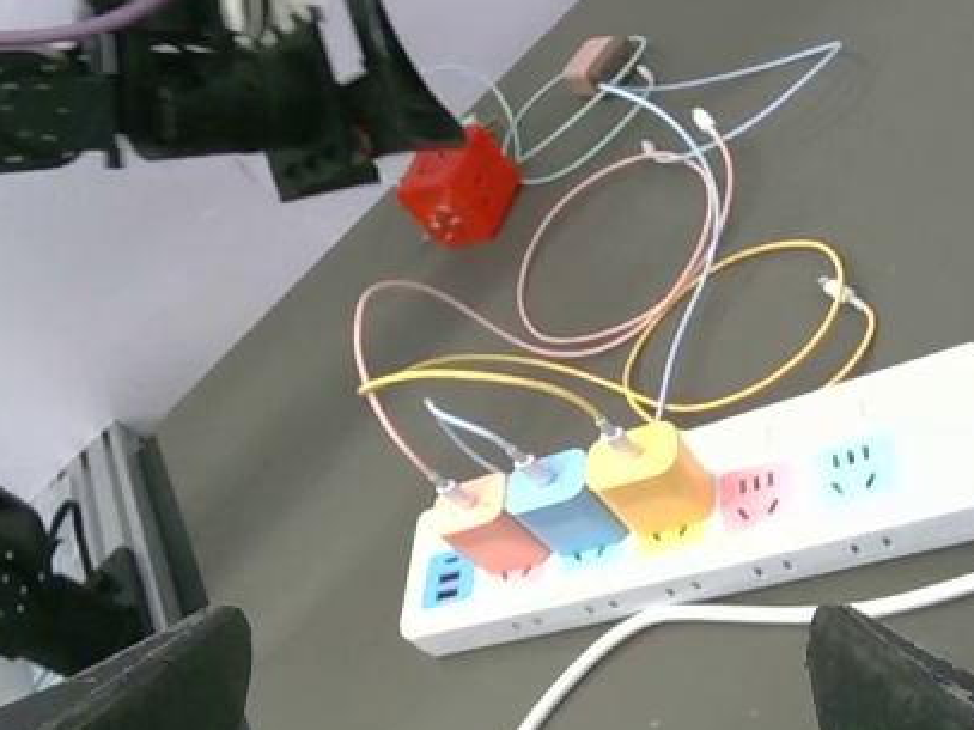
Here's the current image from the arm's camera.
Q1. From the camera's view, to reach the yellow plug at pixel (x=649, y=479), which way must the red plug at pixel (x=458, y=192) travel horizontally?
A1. Right

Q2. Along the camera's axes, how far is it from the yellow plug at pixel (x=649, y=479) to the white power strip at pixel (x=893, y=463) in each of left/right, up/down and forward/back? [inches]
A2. Right by 3.8 in, up by 0.3 in and back by 0.6 in

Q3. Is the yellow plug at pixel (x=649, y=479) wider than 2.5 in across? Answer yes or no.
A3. No

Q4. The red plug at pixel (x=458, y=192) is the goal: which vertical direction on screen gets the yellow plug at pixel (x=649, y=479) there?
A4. Up

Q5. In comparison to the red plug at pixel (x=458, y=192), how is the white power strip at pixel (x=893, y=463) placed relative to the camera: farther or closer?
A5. Closer

